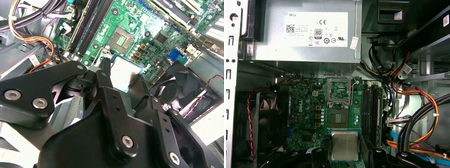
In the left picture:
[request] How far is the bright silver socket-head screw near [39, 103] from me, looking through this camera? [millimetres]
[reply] 65 millimetres
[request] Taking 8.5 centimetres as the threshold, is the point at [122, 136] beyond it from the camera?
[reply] no
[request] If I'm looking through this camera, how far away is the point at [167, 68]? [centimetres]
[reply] 27 centimetres
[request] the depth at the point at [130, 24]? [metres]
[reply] 0.26 metres
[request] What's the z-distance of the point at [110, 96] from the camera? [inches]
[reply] 3 inches
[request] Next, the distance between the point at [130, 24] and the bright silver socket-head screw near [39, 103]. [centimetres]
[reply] 24 centimetres
